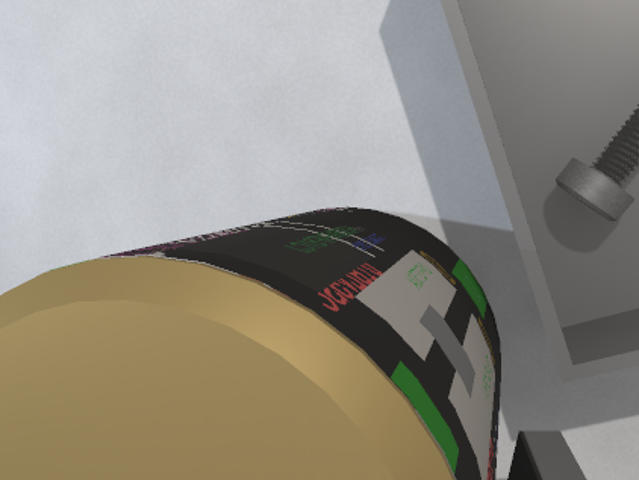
> The tray at (594,47) is further than the can at (214,467) by how much?
Seen from the camera, the tray at (594,47) lies further off than the can at (214,467) by about 0.086 m.
> I'd like to know which is nearer the camera: the spot at pixel (197,150) or the bolt at (626,150).
Out of the spot at pixel (197,150) and the bolt at (626,150), closest to the camera is the bolt at (626,150).
> Checking: how far is the spot at pixel (64,74) from my camera right now?
From where the picture was taken, the spot at pixel (64,74) is about 0.195 m away.
> How far is the spot at pixel (529,341) located from the tray at (594,47)?
The Euclidean distance from the spot at pixel (529,341) to the tray at (594,47) measures 0.067 m.
